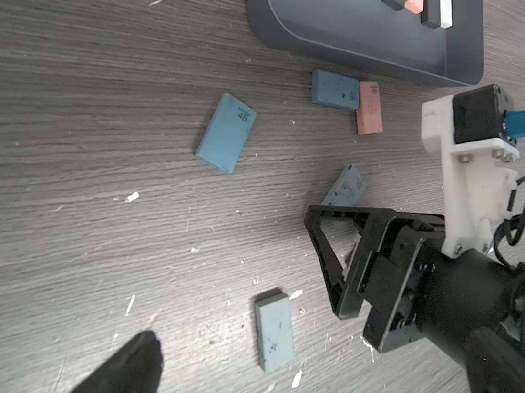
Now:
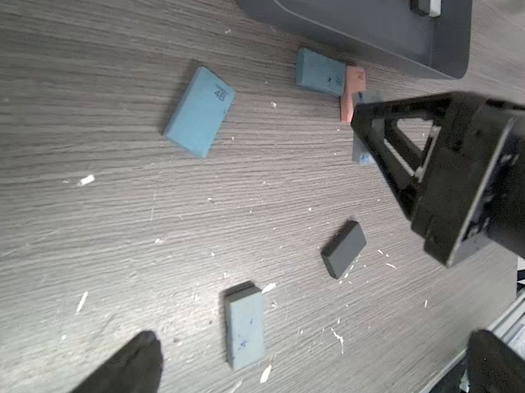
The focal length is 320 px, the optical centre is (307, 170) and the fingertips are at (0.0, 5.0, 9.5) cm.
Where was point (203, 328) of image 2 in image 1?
[236, 332]
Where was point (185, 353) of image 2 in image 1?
[220, 354]
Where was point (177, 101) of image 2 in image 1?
[206, 124]
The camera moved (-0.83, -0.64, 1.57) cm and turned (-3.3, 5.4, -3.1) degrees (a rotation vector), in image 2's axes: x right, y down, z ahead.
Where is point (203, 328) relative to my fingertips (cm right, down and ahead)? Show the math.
Same point in image 1: (236, 332)
Lens distortion: small, but non-square pixels can throw off triangulation
Depth by eye ≈ 20.4 cm
Right of the camera ≈ -6.7 cm
Down from the camera ≈ 9.5 cm
Offset = (right, down, depth) - fingertips = (-6.7, 9.5, 20.4) - (0.0, 5.0, 9.5) = (-6.7, 4.5, 10.9) cm
Between the fingers? no
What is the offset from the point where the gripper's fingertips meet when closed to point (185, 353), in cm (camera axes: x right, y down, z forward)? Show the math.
Same point in image 1: (220, 354)
Lens distortion: small
Without the rotation = (220, 354) rotated by (3.3, -5.4, 3.1) degrees = (180, 330)
Disparity in y = 330 - 353 = -23 px
Pixels from centre = 330 - 170 = 160 px
Depth = (focal length · move down - pixels from centre · move ahead) / disparity = (320 · (-0.64) - 160 · 1.57) / (-23) = (-204.8 - 251.2) / (-23) = -456 / (-23) = 19.8 cm
Right of the camera ≈ -7.6 cm
Down from the camera ≈ 10.6 cm
Offset = (right, down, depth) - fingertips = (-7.6, 10.6, 19.8) - (0.0, 5.0, 9.5) = (-7.6, 5.6, 10.3) cm
Between the fingers? no
